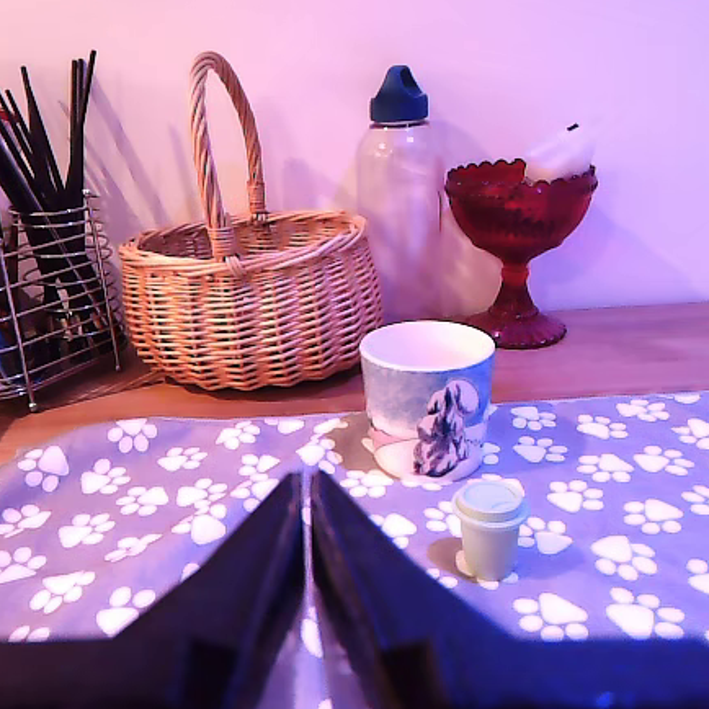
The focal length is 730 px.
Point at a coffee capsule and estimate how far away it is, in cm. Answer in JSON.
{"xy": [492, 528], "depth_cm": 34.5}
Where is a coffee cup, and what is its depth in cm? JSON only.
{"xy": [428, 396], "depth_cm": 41.5}
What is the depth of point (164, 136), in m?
0.69
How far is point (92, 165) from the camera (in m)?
0.71
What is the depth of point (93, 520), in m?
0.44
